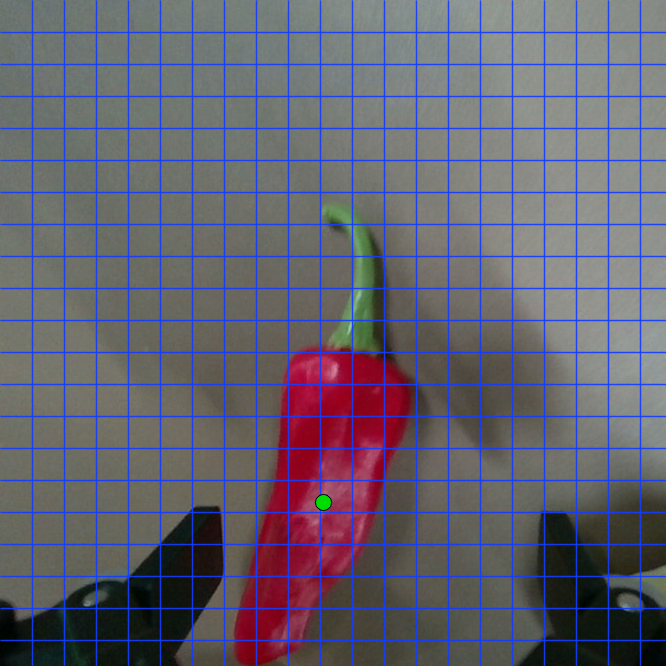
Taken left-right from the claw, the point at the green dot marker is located 1.8 cm to the left.
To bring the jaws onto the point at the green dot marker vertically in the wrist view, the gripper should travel 1.1 cm up.
